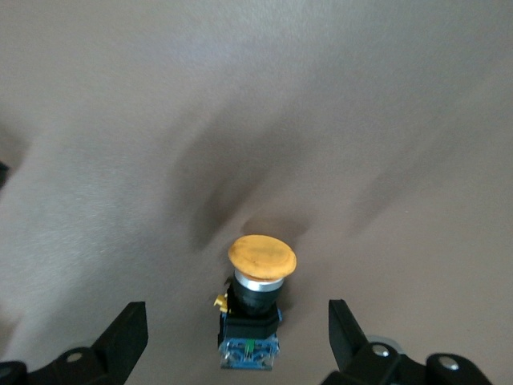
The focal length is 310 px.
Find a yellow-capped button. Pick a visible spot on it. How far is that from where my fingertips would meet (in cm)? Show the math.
Where the fingertips would meet: pixel (237, 306), depth ≈ 16.4 cm
Yellow-capped button: pixel (264, 258), depth ≈ 16.9 cm
Ahead = object depth − fingertip depth = 16.9 − 16.4 = 0.5 cm
Right of the fingertips ≈ 1.4 cm
Down from the fingertips ≈ -2.4 cm
Distance = √(ahead² + right² + down²) = √(0.5² + 1.4² + (-2.4)²) = 2.8 cm
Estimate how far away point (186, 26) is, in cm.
15.2
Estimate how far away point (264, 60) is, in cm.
16.1
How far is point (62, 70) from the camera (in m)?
0.153
